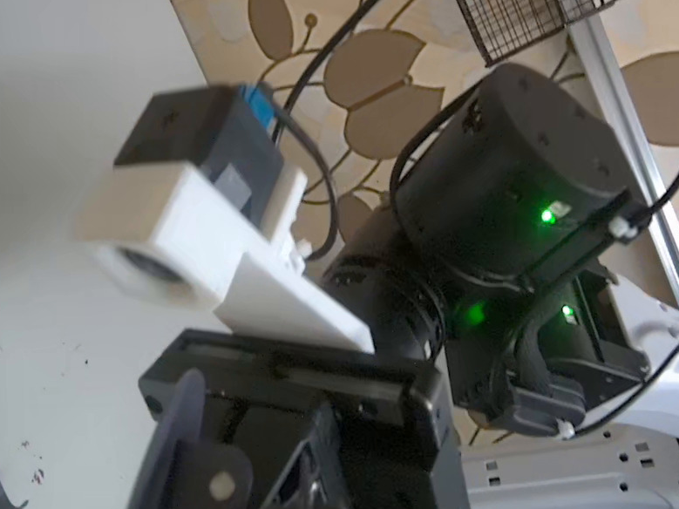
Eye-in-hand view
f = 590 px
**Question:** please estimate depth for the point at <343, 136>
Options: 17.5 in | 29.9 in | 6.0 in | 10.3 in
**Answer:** 29.9 in

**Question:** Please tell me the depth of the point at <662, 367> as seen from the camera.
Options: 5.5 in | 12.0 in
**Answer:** 12.0 in

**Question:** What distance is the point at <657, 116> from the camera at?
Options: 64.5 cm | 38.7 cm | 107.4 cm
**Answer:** 64.5 cm

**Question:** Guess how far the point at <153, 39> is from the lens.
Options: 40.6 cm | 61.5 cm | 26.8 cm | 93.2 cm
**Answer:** 61.5 cm

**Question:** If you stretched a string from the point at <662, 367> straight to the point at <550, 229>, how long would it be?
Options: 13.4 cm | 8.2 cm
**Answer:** 13.4 cm

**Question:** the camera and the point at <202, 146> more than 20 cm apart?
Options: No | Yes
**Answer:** No

